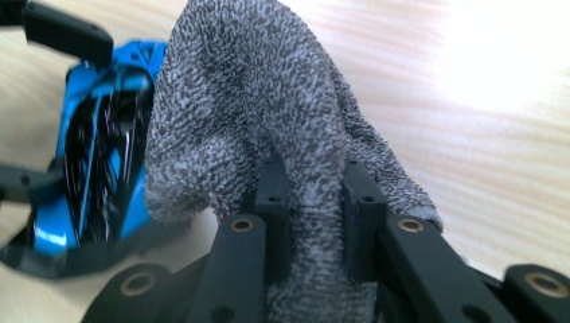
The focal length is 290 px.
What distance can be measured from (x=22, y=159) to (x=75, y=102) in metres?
0.057

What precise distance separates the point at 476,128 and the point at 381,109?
0.170ft

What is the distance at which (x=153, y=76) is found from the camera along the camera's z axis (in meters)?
0.167

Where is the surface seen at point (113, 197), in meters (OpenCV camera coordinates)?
(-0.075, 0.016, 0.127)

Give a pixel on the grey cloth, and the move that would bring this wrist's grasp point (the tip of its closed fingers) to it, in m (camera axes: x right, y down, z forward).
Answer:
(269, 101), offset (-0.013, -0.023, -0.033)

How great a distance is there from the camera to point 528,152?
151 mm

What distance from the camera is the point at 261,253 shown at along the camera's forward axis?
0.183ft

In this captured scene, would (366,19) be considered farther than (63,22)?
Yes

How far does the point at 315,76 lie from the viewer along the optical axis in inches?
3.00

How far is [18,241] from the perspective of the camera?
11.9cm

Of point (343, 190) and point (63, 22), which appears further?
point (63, 22)

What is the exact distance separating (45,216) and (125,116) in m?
0.055

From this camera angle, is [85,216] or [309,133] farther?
[85,216]

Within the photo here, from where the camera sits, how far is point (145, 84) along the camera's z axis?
16.3cm

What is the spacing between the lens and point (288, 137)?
0.249ft

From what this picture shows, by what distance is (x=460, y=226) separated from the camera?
13.7 cm

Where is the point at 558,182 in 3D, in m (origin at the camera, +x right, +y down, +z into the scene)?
(0.134, 0.010, 0.142)

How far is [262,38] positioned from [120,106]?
10.0 centimetres
